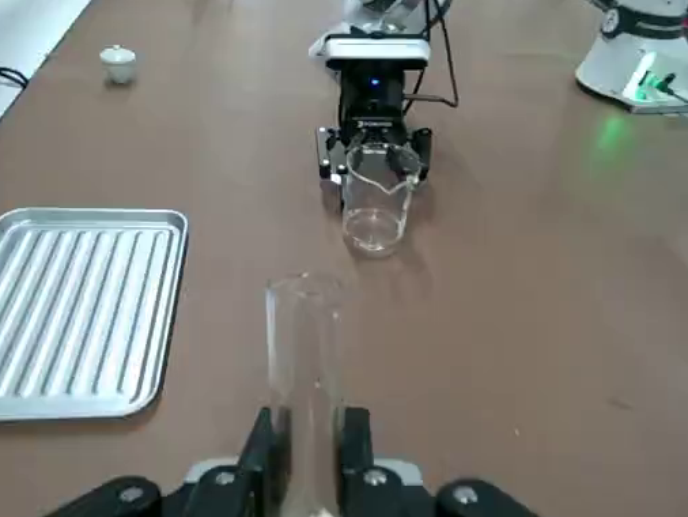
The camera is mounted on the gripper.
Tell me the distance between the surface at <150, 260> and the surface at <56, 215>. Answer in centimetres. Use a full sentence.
The straight-line distance between the surface at <150, 260> and the surface at <56, 215> is 12.9 cm.
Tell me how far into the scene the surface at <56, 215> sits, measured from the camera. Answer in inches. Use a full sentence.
The surface at <56, 215> lies at roughly 22.5 in from the camera.
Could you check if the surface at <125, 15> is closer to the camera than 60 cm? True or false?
False.
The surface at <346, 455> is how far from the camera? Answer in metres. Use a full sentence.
The distance from the camera to the surface at <346, 455> is 0.121 m.
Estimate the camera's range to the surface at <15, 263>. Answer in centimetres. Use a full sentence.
The surface at <15, 263> sits 51.7 cm from the camera.
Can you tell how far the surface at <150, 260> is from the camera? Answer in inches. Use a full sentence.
From where the picture was taken, the surface at <150, 260> is about 21.2 in away.
